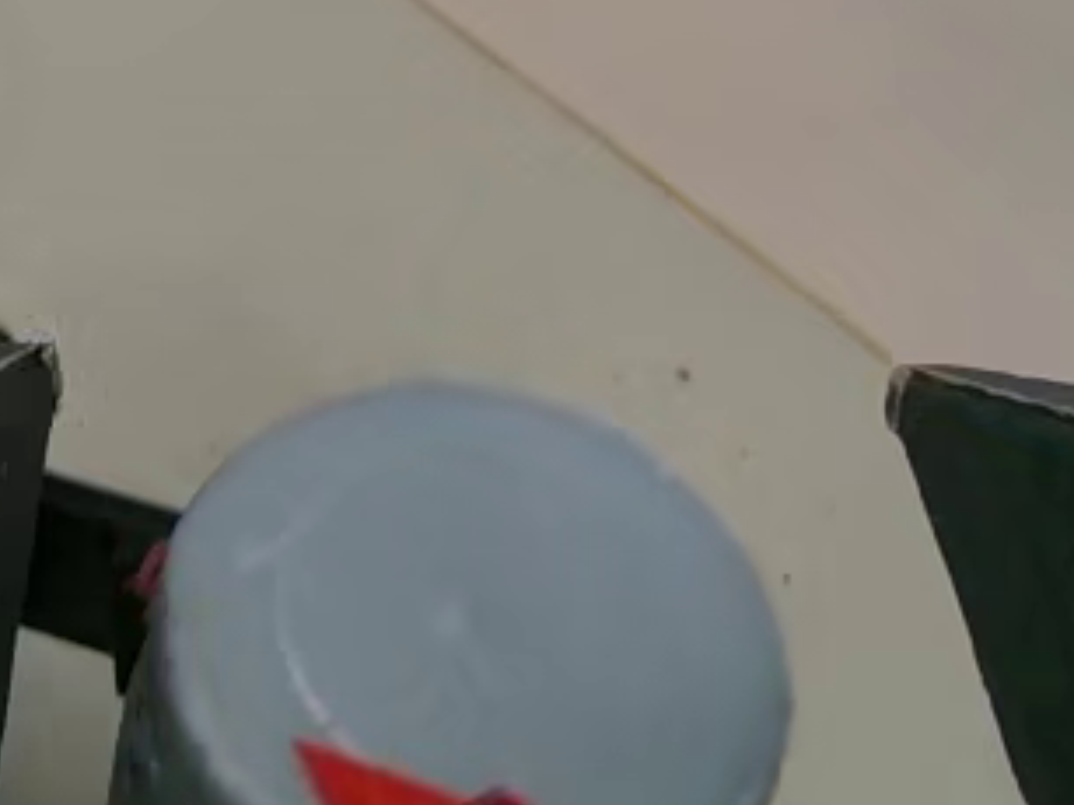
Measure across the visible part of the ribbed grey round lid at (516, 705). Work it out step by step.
Real size ~ 4.4 cm
Opposite edges: (149, 625), (781, 763)
Size in pixels = sqrt((781 - 149)**2 + (763 - 625)**2) = 647 px
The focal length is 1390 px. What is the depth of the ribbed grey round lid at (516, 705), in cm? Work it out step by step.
Distance from the camera = focal length * real size / size in pixels = 1390 * 4.4 / 647 = 9.5 cm
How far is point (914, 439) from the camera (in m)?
0.101
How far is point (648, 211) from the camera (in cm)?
41.1
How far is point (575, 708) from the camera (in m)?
0.092
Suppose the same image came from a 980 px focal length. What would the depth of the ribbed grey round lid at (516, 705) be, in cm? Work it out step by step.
Distance from the camera = focal length * real size / size in pixels = 980 * 4.4 / 647 = 6.7 cm
